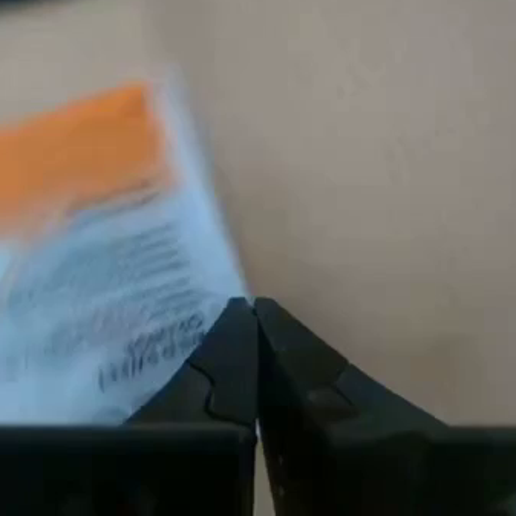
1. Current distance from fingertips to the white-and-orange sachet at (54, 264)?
About 5 centimetres.
